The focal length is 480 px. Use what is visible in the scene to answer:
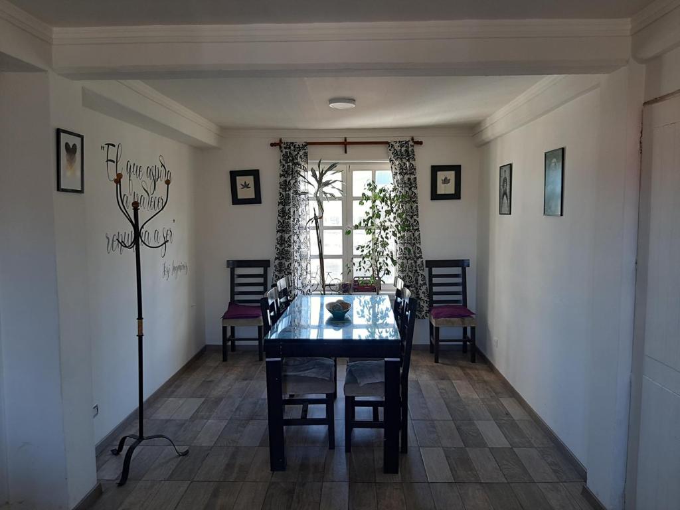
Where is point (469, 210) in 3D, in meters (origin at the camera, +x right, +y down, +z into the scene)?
(1.43, -0.49, 5.27)

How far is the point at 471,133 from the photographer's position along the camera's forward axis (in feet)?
16.8

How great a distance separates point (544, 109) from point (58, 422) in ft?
11.3

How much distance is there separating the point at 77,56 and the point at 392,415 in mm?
2533

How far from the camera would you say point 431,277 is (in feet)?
16.9

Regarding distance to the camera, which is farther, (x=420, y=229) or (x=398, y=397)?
(x=420, y=229)

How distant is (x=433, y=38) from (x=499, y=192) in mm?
2517

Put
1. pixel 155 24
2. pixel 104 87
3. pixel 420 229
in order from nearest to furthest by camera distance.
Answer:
pixel 155 24 < pixel 104 87 < pixel 420 229

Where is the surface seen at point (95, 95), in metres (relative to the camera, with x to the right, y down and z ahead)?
(-1.37, -0.90, 2.68)

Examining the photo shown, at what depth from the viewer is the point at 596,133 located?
266 centimetres

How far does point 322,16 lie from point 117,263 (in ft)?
7.37

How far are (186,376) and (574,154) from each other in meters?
3.77

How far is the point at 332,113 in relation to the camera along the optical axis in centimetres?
426

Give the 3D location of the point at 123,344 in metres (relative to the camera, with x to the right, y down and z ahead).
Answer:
(-1.57, 0.65, 3.46)

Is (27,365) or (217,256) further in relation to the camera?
(217,256)

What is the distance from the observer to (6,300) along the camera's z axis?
2299 millimetres

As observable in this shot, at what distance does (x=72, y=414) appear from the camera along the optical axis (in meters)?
2.42

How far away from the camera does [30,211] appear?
226 centimetres

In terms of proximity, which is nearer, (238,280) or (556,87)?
(556,87)

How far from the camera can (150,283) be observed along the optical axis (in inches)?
155

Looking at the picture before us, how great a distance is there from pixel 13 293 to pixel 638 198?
299 centimetres

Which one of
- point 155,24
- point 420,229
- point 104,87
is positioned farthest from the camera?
point 420,229

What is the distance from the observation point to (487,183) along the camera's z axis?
4.88 meters
